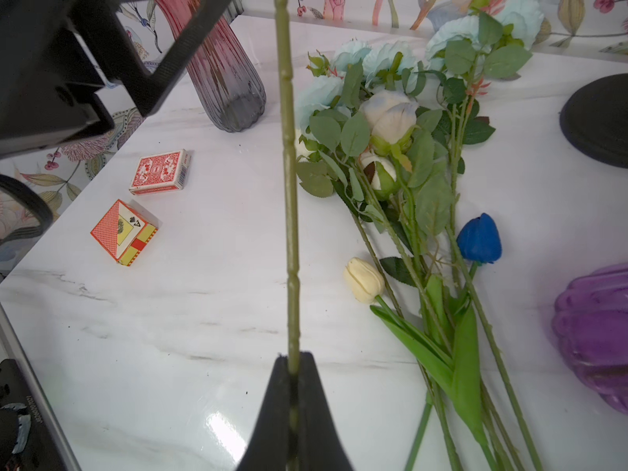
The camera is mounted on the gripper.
I want the one farther from the camera, pixel (6, 221) or pixel (110, 402). Reply in plain English.
Answer:
Of pixel (6, 221) and pixel (110, 402), the one farther from the camera is pixel (6, 221).
From where this photo was taken, how far away is pixel (260, 287) (centimeters)? Reply in plain English.
Answer:
The distance from the camera to pixel (260, 287) is 32.0 centimetres.
Is pixel (31, 309) less than 75 centimetres away from where the picture was taken? (Y/N)
Answer:
Y
How far do you reckon pixel (260, 287) is from pixel (338, 110) (centimeters)? Reply in plain English.
Answer:
Pixel (260, 287) and pixel (338, 110) sit about 21.8 centimetres from each other.
Q: distance between pixel (245, 79) and pixel (581, 234) (centimeters)? Reply in plain English.
Answer:
A straight line from pixel (245, 79) to pixel (581, 234) would be 43.1 centimetres long.
What is the depth value of pixel (581, 234) (centimeters)? Reply in plain English.
Answer:
Seen from the camera, pixel (581, 234) lies at a depth of 27.9 centimetres.
Could you estimate how far pixel (245, 79) is from the camera (centimeters)? Reply in plain English.
Answer:
Pixel (245, 79) sits 37.9 centimetres from the camera.
